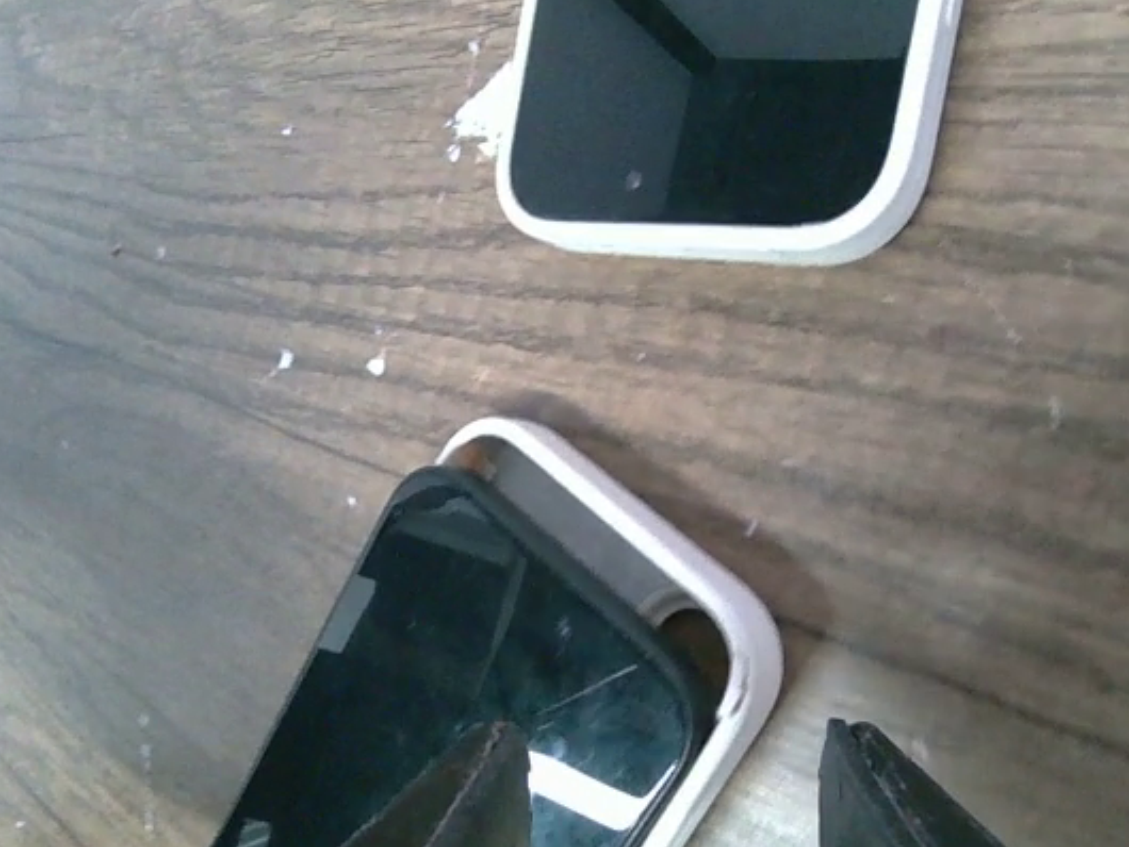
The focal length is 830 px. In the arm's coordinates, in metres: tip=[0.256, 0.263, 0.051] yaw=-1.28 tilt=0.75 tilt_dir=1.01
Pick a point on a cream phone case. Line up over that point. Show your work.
Cream phone case: at (746, 656)
Where the gripper would land: (788, 723)
Offset right in the image: about -0.004 m
Offset up in the image: about 0.011 m
Image right, in the arm's axes = (cos(yaw), sin(yaw)) = (cos(-1.28), sin(-1.28)) = (0.287, -0.958)
Image up, in the arm's axes = (-sin(yaw), cos(yaw)) = (0.958, 0.287)
Move = offset right * image right + offset up * image up = -0.004 * (0.287, -0.958) + 0.011 * (0.958, 0.287) = (0.009, 0.007) m
Target = tip + move = (0.256, 0.263) + (0.009, 0.007) = (0.265, 0.270) m
Length of the move = sqrt(0.009^2 + 0.007^2) = 0.011 m
Lined up already (within 0.02 m)? 0.011 < 0.02, so yes
